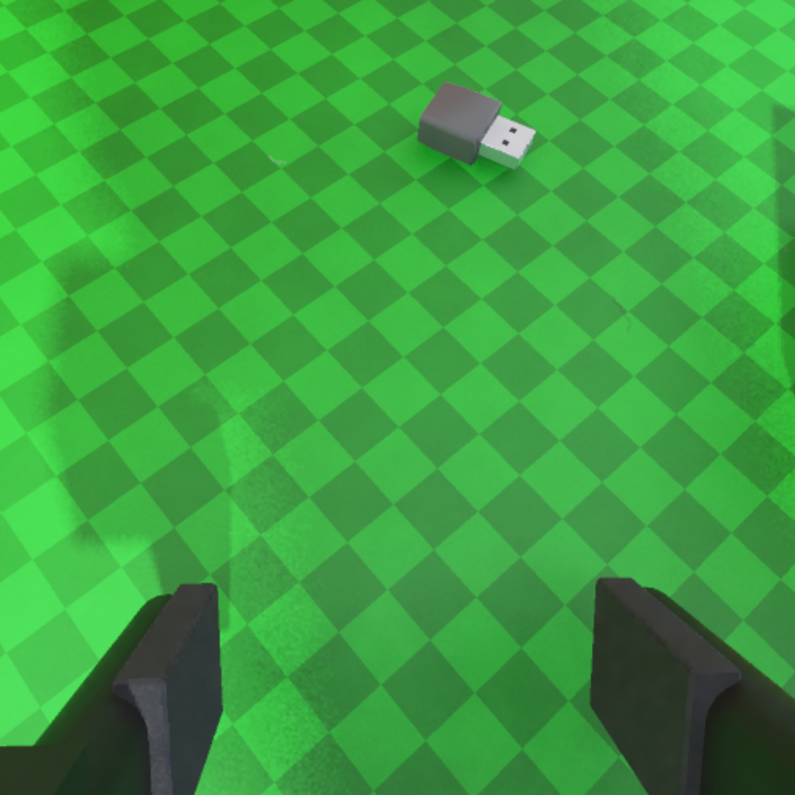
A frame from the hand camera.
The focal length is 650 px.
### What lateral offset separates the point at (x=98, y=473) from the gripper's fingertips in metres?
left by 0.068

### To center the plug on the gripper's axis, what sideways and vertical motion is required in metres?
right by 0.024 / up by 0.111

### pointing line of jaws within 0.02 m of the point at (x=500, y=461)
No

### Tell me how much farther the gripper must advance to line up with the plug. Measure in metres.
0.080

